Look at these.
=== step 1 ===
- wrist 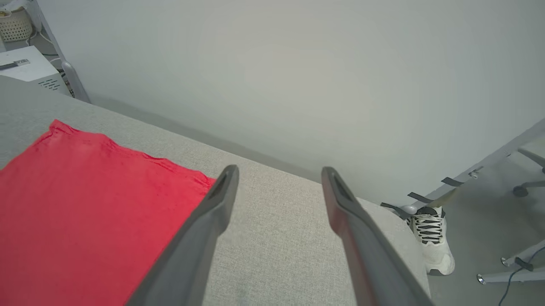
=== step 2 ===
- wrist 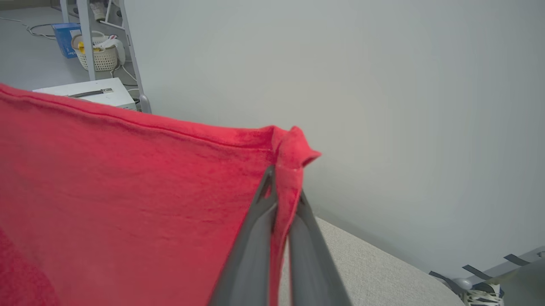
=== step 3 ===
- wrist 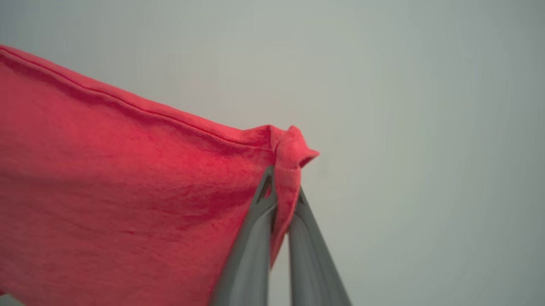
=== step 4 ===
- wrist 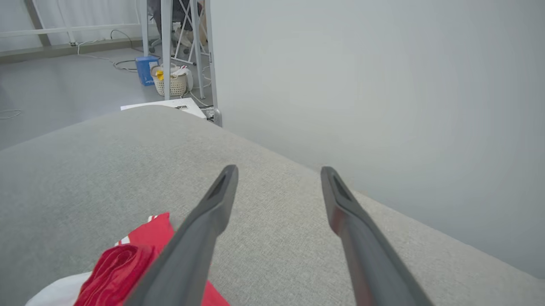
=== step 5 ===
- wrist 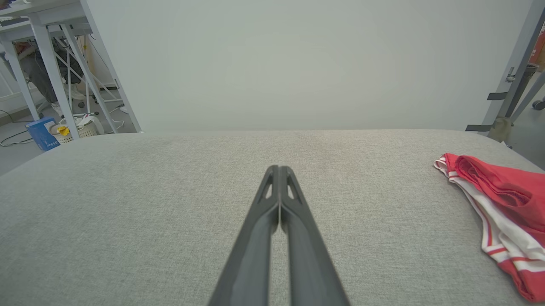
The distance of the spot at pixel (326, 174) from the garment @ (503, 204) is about 7.4 inches.
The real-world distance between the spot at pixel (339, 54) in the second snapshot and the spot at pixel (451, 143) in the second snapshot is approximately 9.7 inches.
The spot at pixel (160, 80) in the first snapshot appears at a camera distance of 20.5 inches.
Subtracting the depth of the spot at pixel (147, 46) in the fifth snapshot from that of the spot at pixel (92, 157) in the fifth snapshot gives -6.3 inches.
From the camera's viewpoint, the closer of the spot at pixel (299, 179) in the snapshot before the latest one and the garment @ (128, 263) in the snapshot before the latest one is the garment @ (128, 263) in the snapshot before the latest one.
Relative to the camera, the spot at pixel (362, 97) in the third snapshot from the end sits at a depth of 10.6 inches.
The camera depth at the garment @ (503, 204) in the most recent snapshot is 7.9 inches.
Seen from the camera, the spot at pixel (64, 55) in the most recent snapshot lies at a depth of 68.6 inches.
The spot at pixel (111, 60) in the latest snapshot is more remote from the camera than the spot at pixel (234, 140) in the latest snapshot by 7.1 inches.
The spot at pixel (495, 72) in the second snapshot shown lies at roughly 11.0 inches from the camera.
